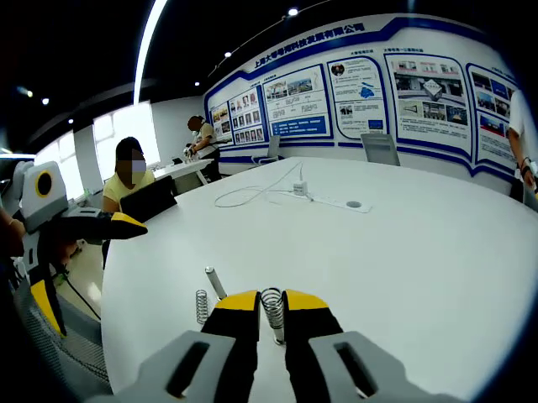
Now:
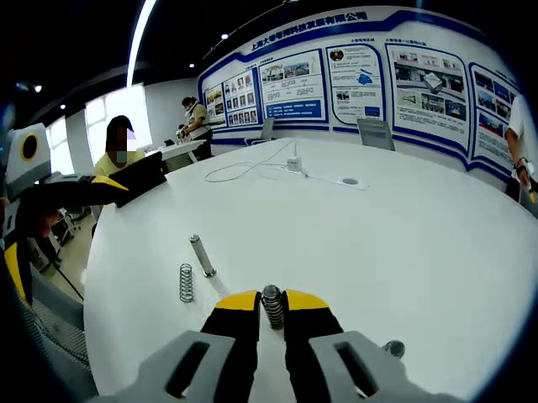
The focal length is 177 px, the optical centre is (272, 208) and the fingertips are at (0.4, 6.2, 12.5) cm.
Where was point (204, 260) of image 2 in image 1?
[218, 288]
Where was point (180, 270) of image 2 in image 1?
[196, 296]
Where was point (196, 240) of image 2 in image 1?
[211, 271]
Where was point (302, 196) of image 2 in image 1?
[307, 223]
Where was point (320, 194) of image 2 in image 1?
[325, 220]
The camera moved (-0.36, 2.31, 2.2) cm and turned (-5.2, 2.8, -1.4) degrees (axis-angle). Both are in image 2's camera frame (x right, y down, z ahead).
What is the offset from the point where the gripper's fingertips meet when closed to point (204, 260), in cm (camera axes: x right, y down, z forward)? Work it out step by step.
In image 1: (218, 288)
Lens distortion: too large to triangulate
Depth by eye ~ 18.4 cm
Right of the camera ~ -7.7 cm
Down from the camera ~ 6.0 cm
Offset = (right, down, depth) - fingertips = (-7.7, 6.0, 18.4) - (0.4, 6.2, 12.5) = (-8.1, -0.2, 5.9) cm
Between the fingers? no
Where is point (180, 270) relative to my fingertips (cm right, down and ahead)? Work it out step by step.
In image 1: (196, 296)
Lens distortion: too large to triangulate
Depth by eye ~ 19.0 cm
Right of the camera ~ -11.5 cm
Down from the camera ~ 7.9 cm
Offset = (right, down, depth) - fingertips = (-11.5, 7.9, 19.0) - (0.4, 6.2, 12.5) = (-11.9, 1.7, 6.5) cm
Between the fingers? no
